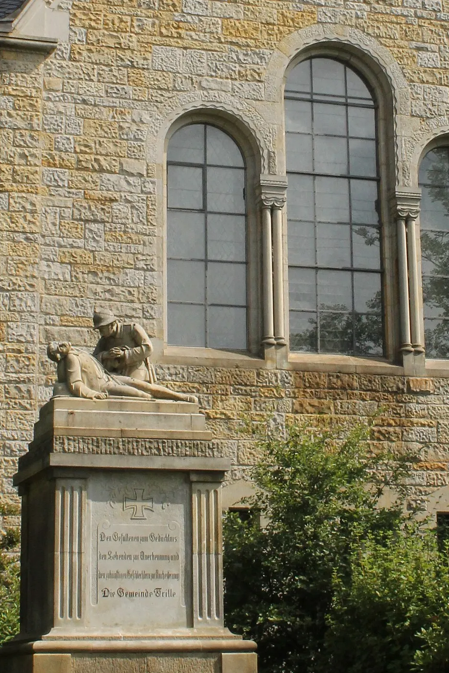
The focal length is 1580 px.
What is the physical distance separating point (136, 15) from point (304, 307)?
3948 mm

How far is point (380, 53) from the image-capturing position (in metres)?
19.1

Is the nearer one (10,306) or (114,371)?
(114,371)

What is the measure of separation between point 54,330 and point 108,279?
2.81 feet

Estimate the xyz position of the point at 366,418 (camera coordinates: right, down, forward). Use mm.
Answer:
(1617, 925, 18148)

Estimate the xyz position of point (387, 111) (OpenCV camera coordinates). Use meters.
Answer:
(1.99, -2.74, 19.13)

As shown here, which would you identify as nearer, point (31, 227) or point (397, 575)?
point (397, 575)

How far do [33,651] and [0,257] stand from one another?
20.4 ft

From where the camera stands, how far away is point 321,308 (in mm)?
18630

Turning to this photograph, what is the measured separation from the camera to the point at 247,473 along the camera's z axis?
1750cm

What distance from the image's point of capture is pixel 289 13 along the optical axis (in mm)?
18875

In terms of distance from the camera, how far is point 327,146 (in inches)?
749

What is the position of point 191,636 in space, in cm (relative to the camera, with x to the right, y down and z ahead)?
(-25, 227, 1232)

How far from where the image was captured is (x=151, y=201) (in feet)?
58.6

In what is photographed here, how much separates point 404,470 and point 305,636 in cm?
281

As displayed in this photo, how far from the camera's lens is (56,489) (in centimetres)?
1220

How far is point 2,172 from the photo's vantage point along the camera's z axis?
17.3 m

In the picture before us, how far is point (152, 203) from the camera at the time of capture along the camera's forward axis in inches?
703

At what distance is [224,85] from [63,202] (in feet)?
8.19

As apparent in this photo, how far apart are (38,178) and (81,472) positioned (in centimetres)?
594
